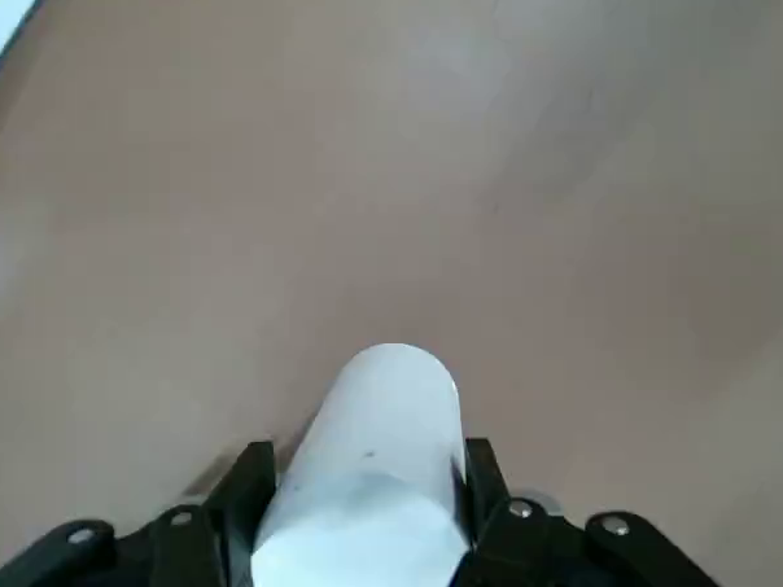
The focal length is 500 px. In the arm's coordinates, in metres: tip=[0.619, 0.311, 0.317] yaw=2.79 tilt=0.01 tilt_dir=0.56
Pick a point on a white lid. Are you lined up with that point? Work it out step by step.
White lid: pixel (379, 458)
Going straight down, the gripper lands at: (372, 453)
Gap right in the picture ≈ 0.005 m
Gap up in the picture ≈ 0.017 m
Picture right, in the arm's axes = (cos(yaw), sin(yaw)) = (cos(2.79), sin(2.79)) = (-0.939, 0.344)
Picture up, in the arm's axes = (-sin(yaw), cos(yaw)) = (-0.344, -0.939)
Move = gap right · picture right + gap up · picture up = 0.005 · (-0.939, 0.344) + 0.017 · (-0.344, -0.939) = (-0.011, -0.014) m
New position = tip + move = (0.619, 0.311) + (-0.011, -0.014) = (0.608, 0.297) m
Length of the move = √((-0.011)² + (-0.014)²) = 0.018 m
Lined up (within 0.02 m)? 0.018 < 0.02, so yes
